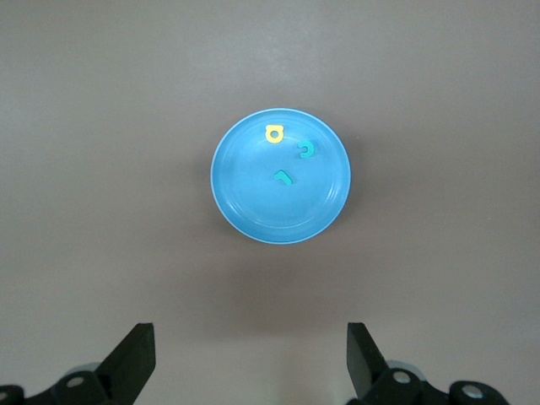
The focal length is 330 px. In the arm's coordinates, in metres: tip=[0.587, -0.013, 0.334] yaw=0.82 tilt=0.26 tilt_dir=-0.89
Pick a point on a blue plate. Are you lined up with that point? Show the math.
Blue plate: pixel (280, 177)
Spot straight below the gripper: (272, 171)
Error right in the picture ≈ 0.011 m
Error up in the picture ≈ -0.007 m
Picture right, in the arm's axes = (cos(yaw), sin(yaw)) = (cos(0.82), sin(0.82)) = (0.682, 0.731)
Picture up, in the arm's axes = (-sin(yaw), cos(yaw)) = (-0.731, 0.682)
Move = error right × picture right + error up × picture up = 0.011 × (0.682, 0.731) + (-0.007) × (-0.731, 0.682) = (0.013, 0.003) m
Target = tip + move = (0.587, -0.013) + (0.013, 0.003) = (0.600, -0.010) m
Length of the move = √(0.013² + 0.003²) = 0.013 m
Lined up (within 0.02 m)? 0.013 < 0.02, so yes
